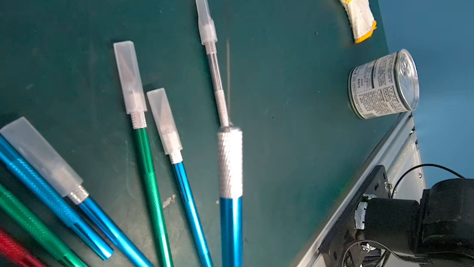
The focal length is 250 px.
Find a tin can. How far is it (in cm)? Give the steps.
Location: (385, 81)
Edge pixels: (348, 90), (417, 78)
Apparent size = √((417 − 348)² + (90 − 78)²) = 70 px
Physical size ≈ 8.8 cm
Depth = focal length × physical size ÷ apparent size = 250 × 8.8 ÷ 70 = 31.4 cm
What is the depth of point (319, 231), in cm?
28.8
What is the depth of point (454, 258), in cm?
24.3
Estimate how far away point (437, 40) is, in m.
0.431
